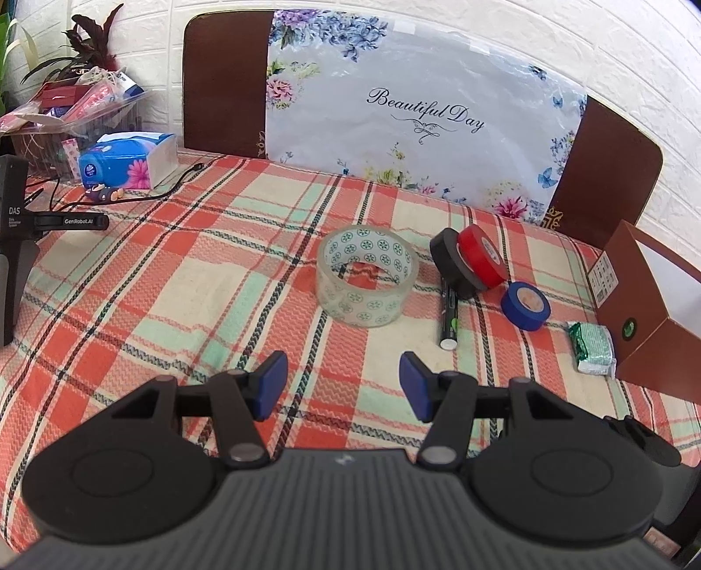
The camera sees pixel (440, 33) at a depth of 32.4 cm.
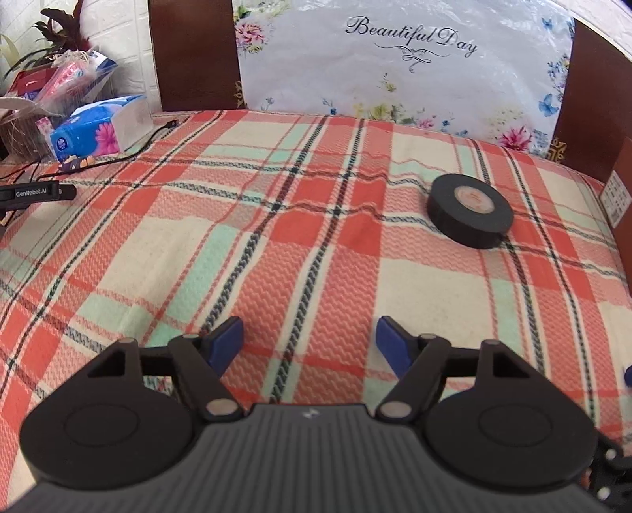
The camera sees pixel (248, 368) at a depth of 13.8 cm.
